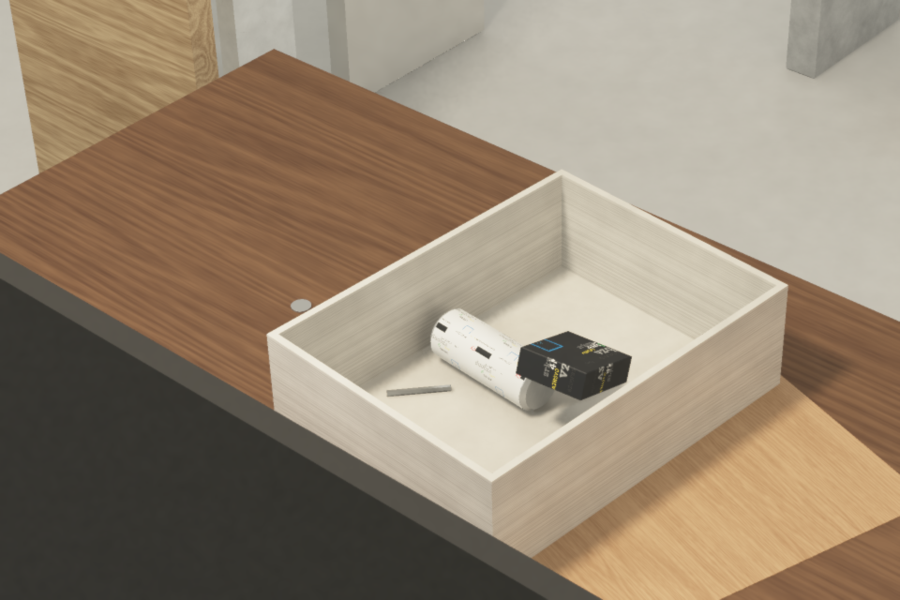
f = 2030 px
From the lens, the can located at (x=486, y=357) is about 1.99 m away.
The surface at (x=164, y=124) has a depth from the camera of 2.46 m.
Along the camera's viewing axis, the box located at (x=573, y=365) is 1.89 m out.
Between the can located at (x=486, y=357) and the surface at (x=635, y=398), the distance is 0.20 m.
